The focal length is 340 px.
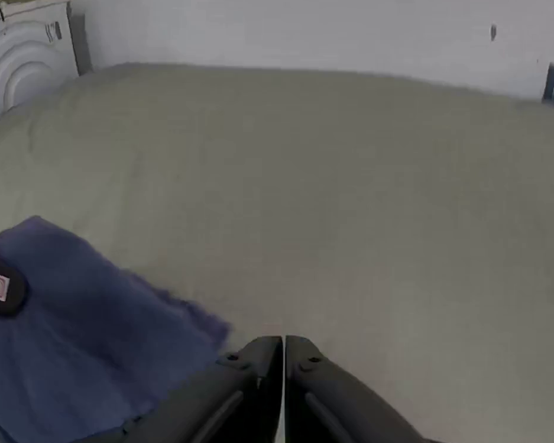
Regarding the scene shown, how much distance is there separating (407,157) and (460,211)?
0.141 meters

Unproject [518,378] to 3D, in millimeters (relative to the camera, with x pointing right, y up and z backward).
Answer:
(191, -130, -206)

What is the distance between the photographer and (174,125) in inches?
23.39

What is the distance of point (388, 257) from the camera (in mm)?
319

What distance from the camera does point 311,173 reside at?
0.442m

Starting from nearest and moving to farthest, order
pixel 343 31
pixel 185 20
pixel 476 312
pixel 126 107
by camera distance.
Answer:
pixel 476 312, pixel 126 107, pixel 343 31, pixel 185 20

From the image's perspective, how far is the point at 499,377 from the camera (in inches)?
8.30

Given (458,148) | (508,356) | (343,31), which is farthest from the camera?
(343,31)

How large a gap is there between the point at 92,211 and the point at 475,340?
43.6 cm

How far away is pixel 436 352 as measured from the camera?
0.236m

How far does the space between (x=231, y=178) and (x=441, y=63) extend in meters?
0.856

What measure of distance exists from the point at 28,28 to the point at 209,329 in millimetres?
1294

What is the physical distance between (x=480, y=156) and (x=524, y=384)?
39.3cm

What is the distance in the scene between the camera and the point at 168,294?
0.939ft

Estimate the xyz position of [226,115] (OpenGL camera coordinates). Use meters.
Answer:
(-0.100, 0.208, -0.635)

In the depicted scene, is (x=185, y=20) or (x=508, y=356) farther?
(x=185, y=20)

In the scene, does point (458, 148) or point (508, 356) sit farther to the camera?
point (458, 148)

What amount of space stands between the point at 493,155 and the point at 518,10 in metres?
0.675

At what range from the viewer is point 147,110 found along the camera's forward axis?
2.233ft

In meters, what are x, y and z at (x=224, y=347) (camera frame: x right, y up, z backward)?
(-0.040, -0.097, -0.246)

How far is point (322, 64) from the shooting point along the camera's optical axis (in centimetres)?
101.3

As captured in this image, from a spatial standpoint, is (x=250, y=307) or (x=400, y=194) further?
(x=400, y=194)

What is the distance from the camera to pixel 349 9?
88.2cm
